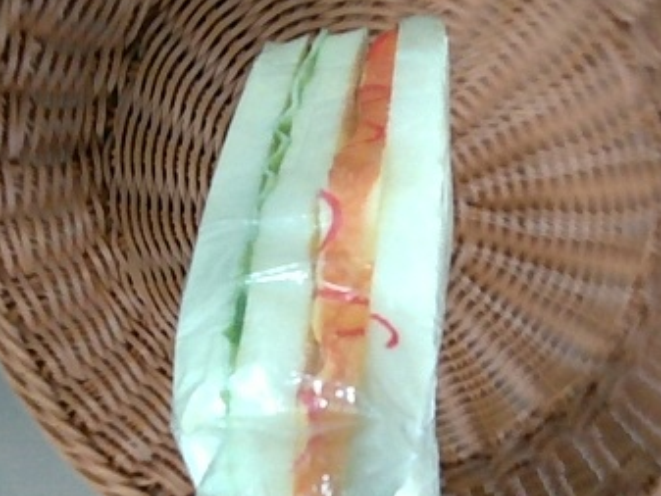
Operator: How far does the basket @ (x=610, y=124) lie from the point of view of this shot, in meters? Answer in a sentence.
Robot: The basket @ (x=610, y=124) sits about 0.260 m away.
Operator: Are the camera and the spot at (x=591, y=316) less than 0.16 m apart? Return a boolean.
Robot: false
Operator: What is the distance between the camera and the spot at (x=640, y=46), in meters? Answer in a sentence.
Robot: That's 0.248 m.
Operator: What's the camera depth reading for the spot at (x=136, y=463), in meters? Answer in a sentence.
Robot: The camera is 0.300 m from the spot at (x=136, y=463).
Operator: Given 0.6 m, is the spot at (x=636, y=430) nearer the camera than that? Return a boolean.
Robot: true
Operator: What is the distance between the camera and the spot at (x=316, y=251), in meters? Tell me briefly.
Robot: About 0.148 m.
